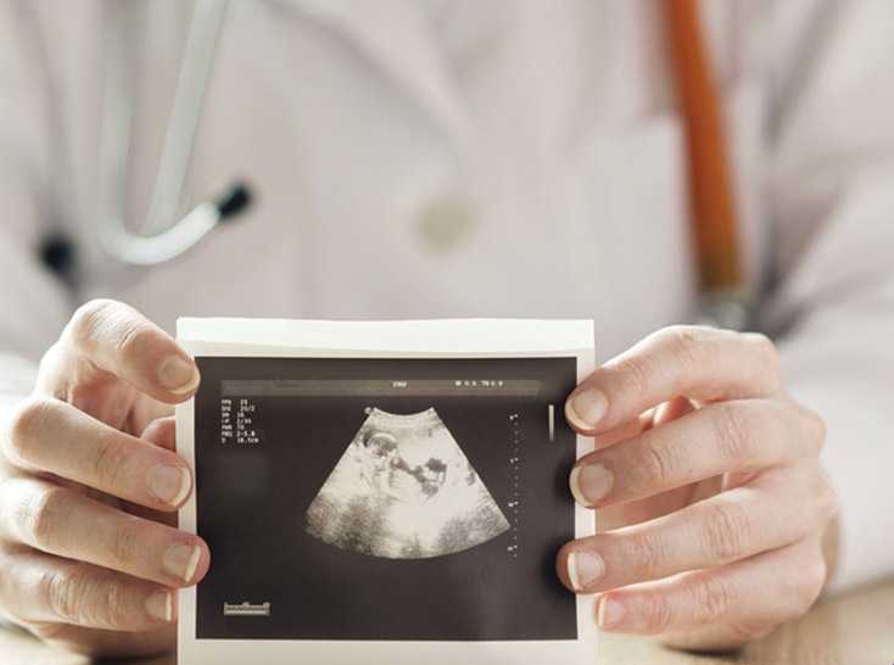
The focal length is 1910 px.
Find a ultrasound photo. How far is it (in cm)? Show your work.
Position in the image: (384, 497)
Edge pixels: (197, 493), (570, 501)
Span in pixels = √((570 - 197)² + (501 - 493)²) = 373 px
Physical span ≈ 9.8 cm
Distance from the camera = focal length · physical span / span in pixels = 1910 · 9.8 / 373 = 50.2 cm
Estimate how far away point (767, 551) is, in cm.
53.9
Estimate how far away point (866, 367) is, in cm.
67.3
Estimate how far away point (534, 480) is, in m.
0.502
